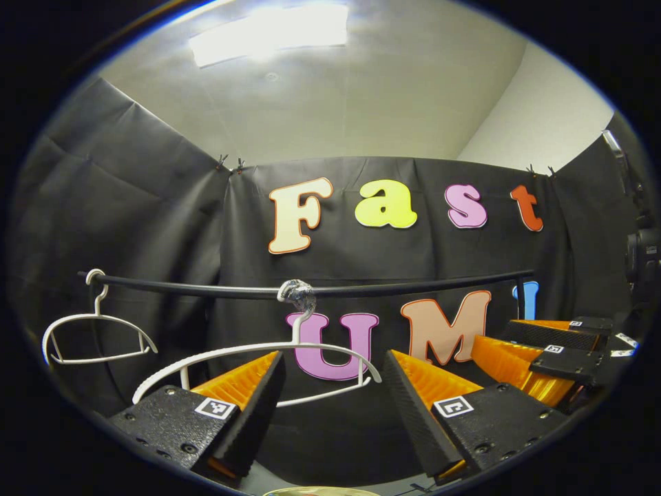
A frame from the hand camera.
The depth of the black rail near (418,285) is 0.29 m.
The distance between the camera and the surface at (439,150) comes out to 2.32 m.
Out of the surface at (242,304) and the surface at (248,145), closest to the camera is the surface at (242,304).
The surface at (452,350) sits 0.56 m from the camera.
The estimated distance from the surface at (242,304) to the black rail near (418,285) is 0.67 m.
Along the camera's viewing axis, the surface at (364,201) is 0.89 m out.
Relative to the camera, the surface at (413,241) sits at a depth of 0.78 m.
